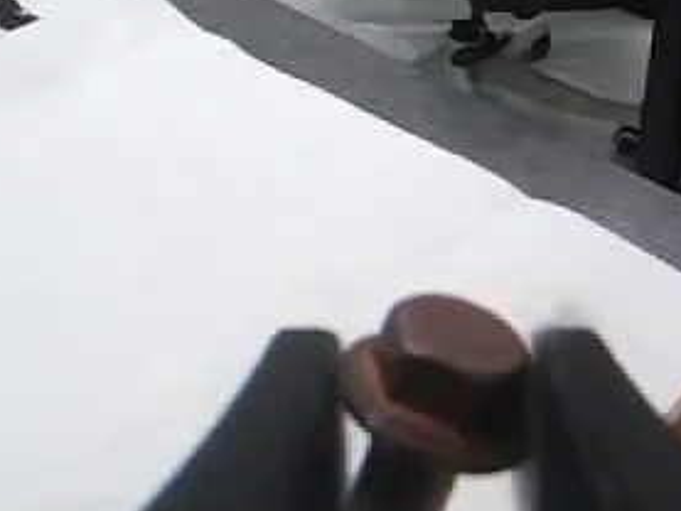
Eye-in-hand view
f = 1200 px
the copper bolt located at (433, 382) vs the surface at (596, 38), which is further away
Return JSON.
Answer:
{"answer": "surface at (596, 38)"}
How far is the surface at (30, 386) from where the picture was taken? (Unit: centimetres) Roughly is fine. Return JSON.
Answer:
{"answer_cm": 53}
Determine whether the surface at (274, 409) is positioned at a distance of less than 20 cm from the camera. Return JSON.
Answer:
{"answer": true}
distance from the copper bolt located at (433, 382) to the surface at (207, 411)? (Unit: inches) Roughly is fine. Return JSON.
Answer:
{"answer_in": 16}
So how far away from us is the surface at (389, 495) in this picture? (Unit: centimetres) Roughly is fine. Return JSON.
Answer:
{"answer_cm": 12}
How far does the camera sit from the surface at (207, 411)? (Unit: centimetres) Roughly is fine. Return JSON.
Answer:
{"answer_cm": 52}
